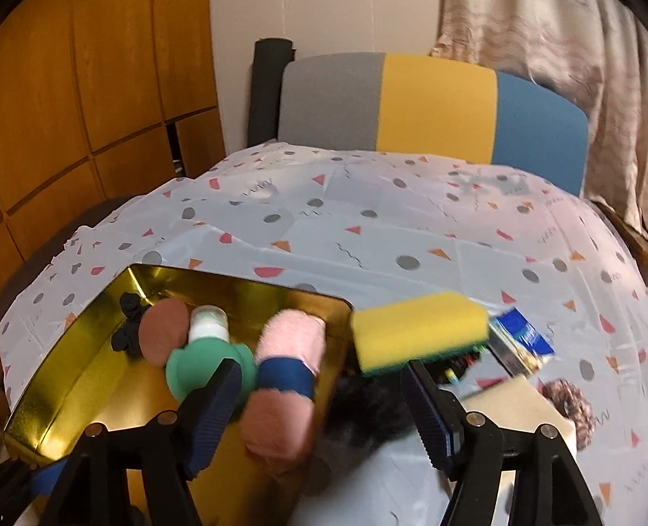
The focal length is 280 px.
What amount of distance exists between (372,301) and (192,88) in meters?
1.340

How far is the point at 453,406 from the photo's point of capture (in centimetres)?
7.3

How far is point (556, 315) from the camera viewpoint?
26.4 cm

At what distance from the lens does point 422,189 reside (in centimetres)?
56.0

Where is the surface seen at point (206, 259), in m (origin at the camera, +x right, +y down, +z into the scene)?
(-0.159, -0.007, 0.350)

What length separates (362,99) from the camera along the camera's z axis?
2.619ft

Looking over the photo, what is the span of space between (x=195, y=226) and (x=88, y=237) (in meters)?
0.301

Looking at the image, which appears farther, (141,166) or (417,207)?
(141,166)

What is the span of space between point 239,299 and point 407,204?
38.3 centimetres

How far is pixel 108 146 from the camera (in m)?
0.716

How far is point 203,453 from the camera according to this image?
0.205 ft

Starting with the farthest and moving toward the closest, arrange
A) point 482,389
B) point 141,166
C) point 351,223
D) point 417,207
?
1. point 141,166
2. point 417,207
3. point 351,223
4. point 482,389

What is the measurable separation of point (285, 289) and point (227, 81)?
1422 millimetres

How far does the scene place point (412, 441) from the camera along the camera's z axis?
0.167 m

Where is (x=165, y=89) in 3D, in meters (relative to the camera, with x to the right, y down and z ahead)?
(-0.677, -0.780, 0.874)

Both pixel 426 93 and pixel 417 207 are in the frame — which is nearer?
pixel 417 207

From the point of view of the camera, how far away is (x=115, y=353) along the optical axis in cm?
22.8
